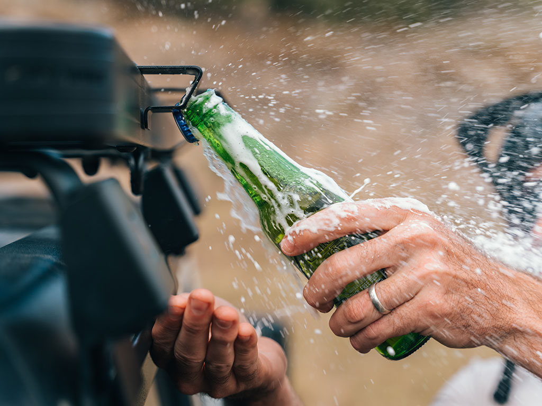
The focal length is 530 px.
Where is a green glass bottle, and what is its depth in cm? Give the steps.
Location: (283, 194)
Edges: (199, 96), (415, 350)
Span in the image = √((415 - 199)² + (350 - 96)²) = 333 px
Physical span ≈ 22.0 cm
Distance = focal length · physical span / span in the image = 530 · 22.0 / 333 = 35.0 cm
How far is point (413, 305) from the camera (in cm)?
29.7
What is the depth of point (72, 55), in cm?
18.8
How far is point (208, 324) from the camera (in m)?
0.284
